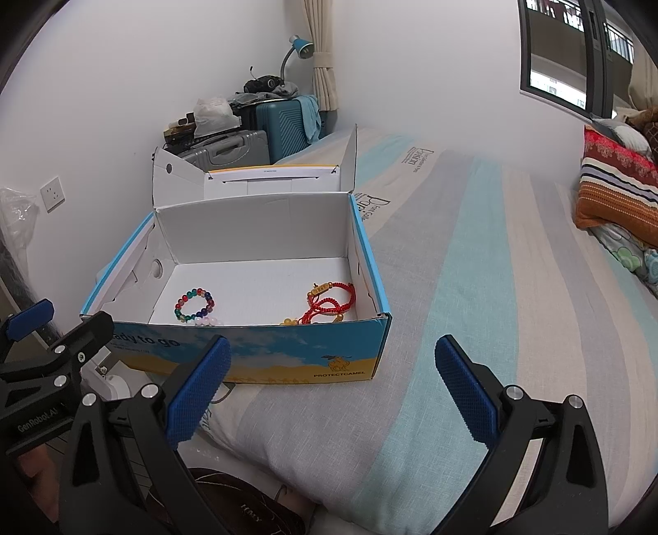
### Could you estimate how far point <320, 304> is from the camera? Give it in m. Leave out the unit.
0.346

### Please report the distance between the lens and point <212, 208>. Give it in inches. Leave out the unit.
13.9

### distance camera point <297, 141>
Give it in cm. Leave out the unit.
108.9

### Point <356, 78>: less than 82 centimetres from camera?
No

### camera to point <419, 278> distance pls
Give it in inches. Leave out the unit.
15.5

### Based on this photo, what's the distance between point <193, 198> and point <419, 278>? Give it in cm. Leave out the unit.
50.0

